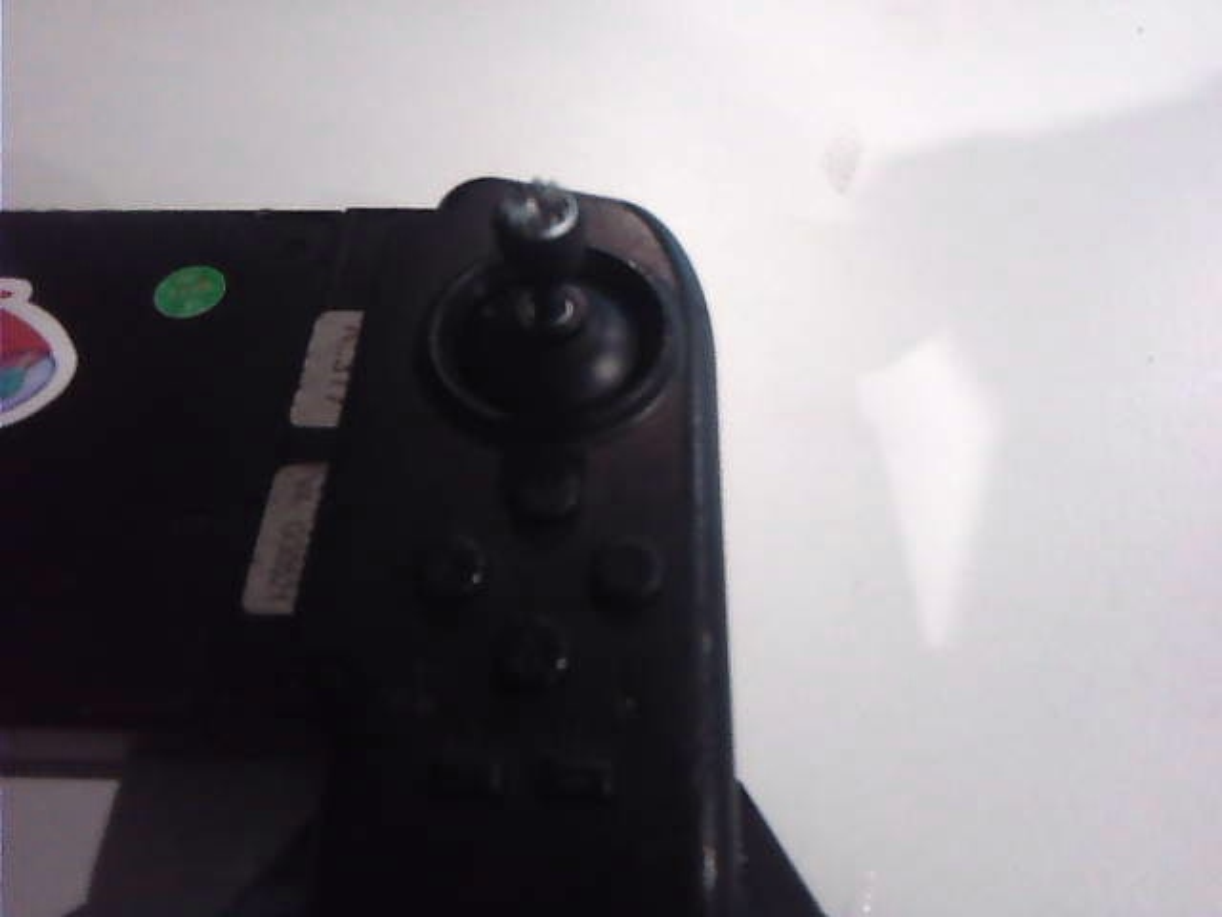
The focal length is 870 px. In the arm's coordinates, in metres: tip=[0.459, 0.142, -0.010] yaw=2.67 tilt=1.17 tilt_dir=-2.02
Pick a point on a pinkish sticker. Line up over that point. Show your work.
Pinkish sticker: pixel (35, 344)
Where the gripper would land: (541, 793)
Offset right in the picture ≈ -0.073 m
Offset up in the picture ≈ 0.055 m
Picture right, in the arm's axes = (cos(yaw), sin(yaw)) = (cos(2.67), sin(2.67)) = (-0.891, 0.454)
Picture up, in the arm's axes = (-sin(yaw), cos(yaw)) = (-0.454, -0.891)
Move = offset right × picture right + offset up × picture up = -0.073 × (-0.891, 0.454) + 0.055 × (-0.454, -0.891) = (0.040, -0.082) m
Goal = tip + move = (0.459, 0.142) + (0.040, -0.082) = (0.499, 0.060) m
Length of the move = √(0.040² + (-0.082)²) = 0.091 m
Already lined up (within 0.02 m)? 0.091 ≥ 0.02, so no
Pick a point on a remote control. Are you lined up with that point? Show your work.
Remote control: pixel (363, 472)
Where the gripper would land: (541, 793)
Offset right in the picture ≈ -0.020 m
Offset up in the picture ≈ 0.029 m
Picture right, in the arm's axes = (cos(yaw), sin(yaw)) = (cos(2.67), sin(2.67)) = (-0.891, 0.454)
Picture up, in the arm's axes = (-sin(yaw), cos(yaw)) = (-0.454, -0.891)
Move = offset right × picture right + offset up × picture up = -0.020 × (-0.891, 0.454) + 0.029 × (-0.454, -0.891) = (0.005, -0.035) m
Goal = tip + move = (0.459, 0.142) + (0.005, -0.035) = (0.464, 0.107) m
Length of the move = √(0.005² + (-0.035)²) = 0.035 m
Lined up (within 0.02 m)? 0.035 ≥ 0.02, so no
